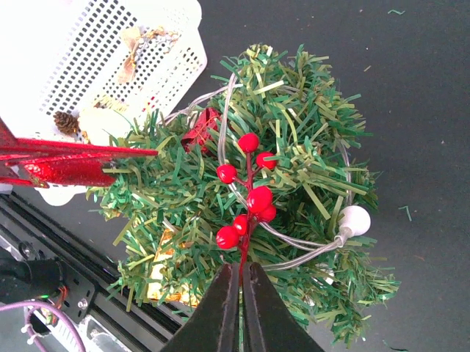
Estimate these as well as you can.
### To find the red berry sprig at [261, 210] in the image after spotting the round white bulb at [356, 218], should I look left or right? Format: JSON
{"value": "left"}

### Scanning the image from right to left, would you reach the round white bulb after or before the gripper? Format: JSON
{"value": "before"}

